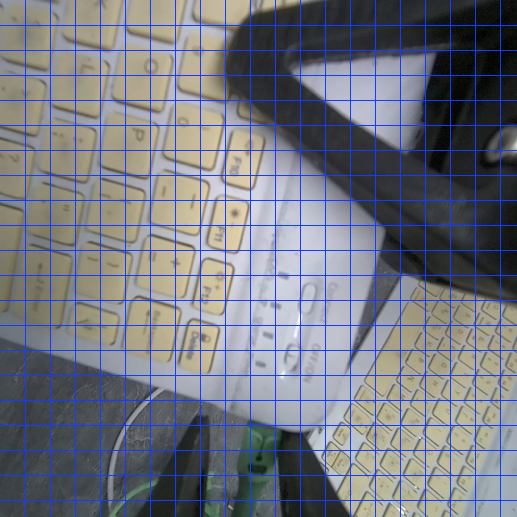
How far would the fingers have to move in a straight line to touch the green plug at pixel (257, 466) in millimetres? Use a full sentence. The gap from the gripper tips to the green plug at pixel (257, 466) is around 13 millimeters.
